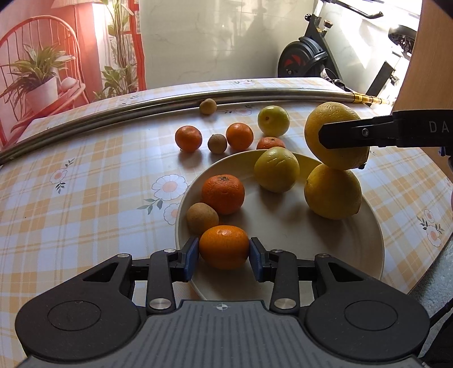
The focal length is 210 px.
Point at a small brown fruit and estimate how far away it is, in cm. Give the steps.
Location: (202, 218)
Opposite edges: (187, 226), (213, 209)
Size in the image = √((213 − 187)² + (226 − 209)²) = 31 px
Real size ≈ 2.5 cm
Depth = focal length × real size / size in the image = 210 × 2.5 / 31 = 16.9 cm
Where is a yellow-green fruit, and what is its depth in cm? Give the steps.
Location: (277, 169)
Opposite edges: (263, 188), (290, 151)
Size in the image = √((290 − 263)² + (188 − 151)²) = 46 px
Real size ≈ 4.6 cm
Depth = focal length × real size / size in the image = 210 × 4.6 / 46 = 21.0 cm
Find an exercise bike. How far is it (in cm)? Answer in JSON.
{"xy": [308, 56], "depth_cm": 99.6}
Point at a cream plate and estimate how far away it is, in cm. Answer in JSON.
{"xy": [286, 240], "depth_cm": 18.6}
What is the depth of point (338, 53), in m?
1.027
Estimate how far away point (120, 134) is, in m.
0.302
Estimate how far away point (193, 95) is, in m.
0.339
